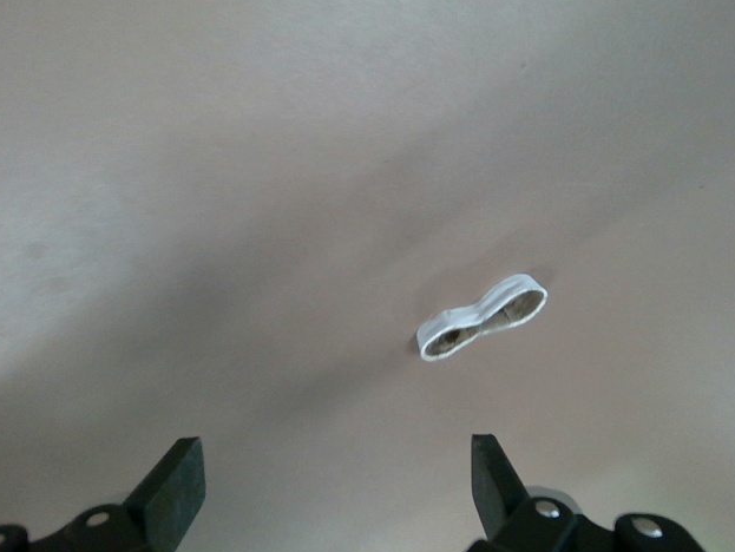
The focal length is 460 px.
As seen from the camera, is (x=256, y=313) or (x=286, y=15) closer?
(x=286, y=15)

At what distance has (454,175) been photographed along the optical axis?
23.2 cm

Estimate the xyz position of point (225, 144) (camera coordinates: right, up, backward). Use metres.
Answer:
(-0.067, 0.062, -0.215)

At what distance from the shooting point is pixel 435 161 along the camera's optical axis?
0.228m

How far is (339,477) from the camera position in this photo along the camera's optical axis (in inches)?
11.74

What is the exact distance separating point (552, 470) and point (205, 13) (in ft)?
1.121

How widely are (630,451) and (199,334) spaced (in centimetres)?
30.0

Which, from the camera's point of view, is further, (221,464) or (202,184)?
(221,464)

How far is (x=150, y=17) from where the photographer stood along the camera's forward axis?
7.58 inches

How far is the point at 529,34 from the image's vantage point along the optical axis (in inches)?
8.31

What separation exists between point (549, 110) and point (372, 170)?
0.093 m

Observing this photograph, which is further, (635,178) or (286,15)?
(635,178)

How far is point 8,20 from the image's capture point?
188 mm

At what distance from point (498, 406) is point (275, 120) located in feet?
0.707

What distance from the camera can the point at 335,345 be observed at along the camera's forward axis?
0.855 feet

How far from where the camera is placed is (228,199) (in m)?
0.224

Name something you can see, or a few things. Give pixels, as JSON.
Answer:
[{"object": "beige rubber band", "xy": [481, 317]}]

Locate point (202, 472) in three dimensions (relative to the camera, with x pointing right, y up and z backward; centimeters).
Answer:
(-5.4, -6.4, -14.8)
